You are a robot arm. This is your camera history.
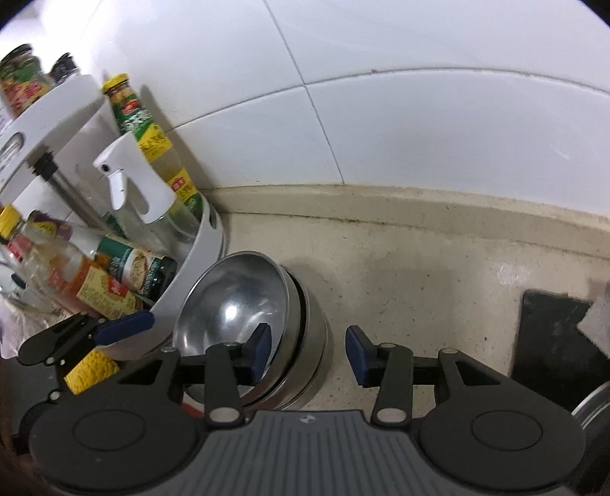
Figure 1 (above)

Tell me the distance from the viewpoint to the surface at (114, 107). 25.6 cm.
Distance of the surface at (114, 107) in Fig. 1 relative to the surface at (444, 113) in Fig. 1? 36.9 cm.
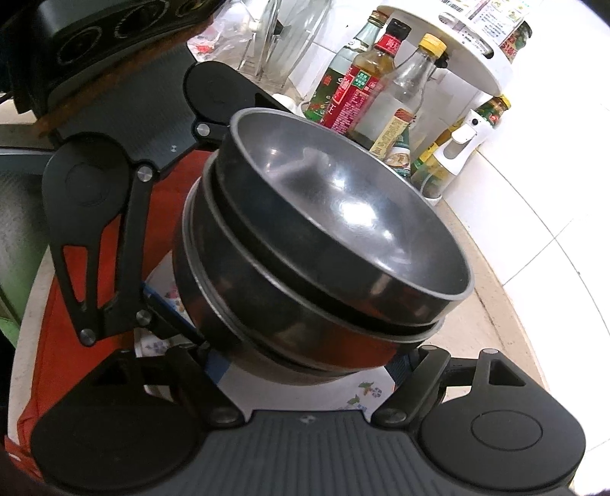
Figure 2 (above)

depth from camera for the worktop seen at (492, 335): 34.0 cm.
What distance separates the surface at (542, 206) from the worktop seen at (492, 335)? 21.2 cm.
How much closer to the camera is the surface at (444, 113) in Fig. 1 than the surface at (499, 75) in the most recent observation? 5.4 cm.
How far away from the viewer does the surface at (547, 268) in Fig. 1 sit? 19.9 cm.
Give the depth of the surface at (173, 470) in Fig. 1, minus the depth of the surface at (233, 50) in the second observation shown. -43.1 cm.
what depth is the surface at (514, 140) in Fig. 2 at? 34.9 cm.
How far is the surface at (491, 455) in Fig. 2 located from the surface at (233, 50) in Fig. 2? 68.2 cm.
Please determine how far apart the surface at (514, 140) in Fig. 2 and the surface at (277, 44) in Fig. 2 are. 50.9 cm.
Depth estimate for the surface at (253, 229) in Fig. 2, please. 6.3 cm.
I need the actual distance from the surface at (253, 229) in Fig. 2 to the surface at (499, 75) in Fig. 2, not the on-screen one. 39.9 cm.
